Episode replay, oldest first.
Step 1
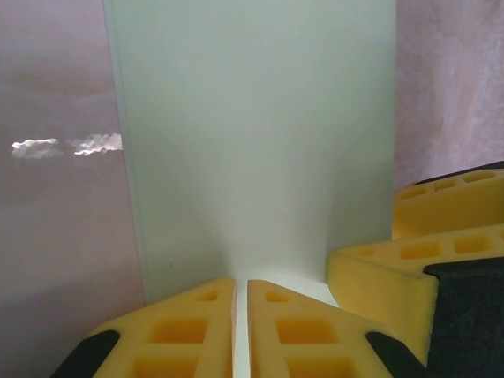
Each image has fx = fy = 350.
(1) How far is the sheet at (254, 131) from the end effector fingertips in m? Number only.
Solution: 0.044
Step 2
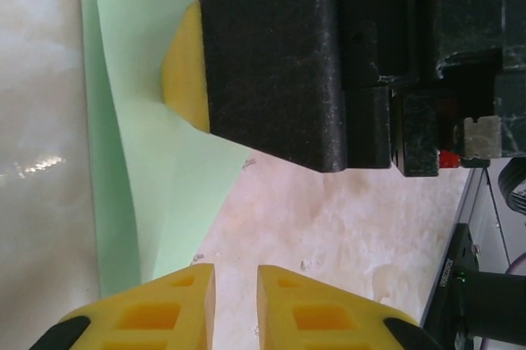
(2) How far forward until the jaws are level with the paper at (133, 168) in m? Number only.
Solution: 0.045
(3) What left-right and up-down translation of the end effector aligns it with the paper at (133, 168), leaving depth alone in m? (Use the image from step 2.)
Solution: 0.038 to the left and 0.010 up
